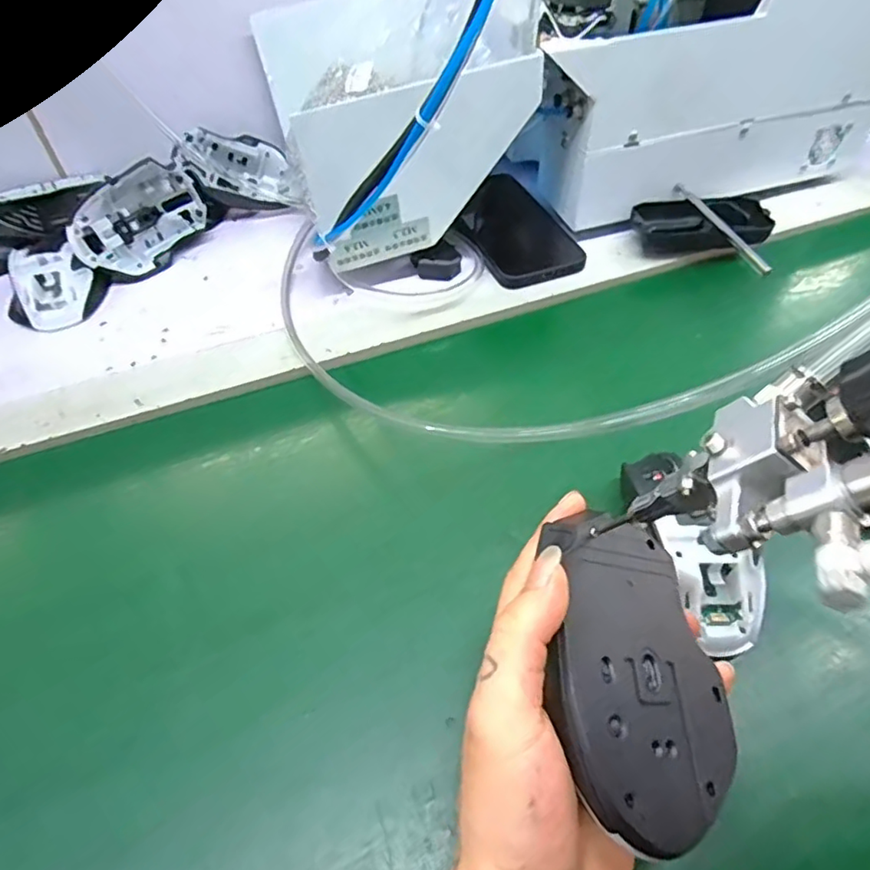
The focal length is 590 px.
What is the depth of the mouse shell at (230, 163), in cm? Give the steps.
Opposite edges: (172, 159), (298, 179)
Real size ≈ 11.9 cm
Size in the image = sqrt((298 - 172)^2 + (179 - 159)^2) = 128 px
Depth = focal length * real size / size in the image = 590 * 11.9 / 128 = 54.9 cm
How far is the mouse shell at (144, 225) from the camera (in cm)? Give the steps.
Opposite edges: (86, 266), (190, 177)
Real size ≈ 11.7 cm
Size in the image = sqrt((190 - 86)^2 + (266 - 177)^2) = 137 px
Depth = focal length * real size / size in the image = 590 * 11.7 / 137 = 50.4 cm
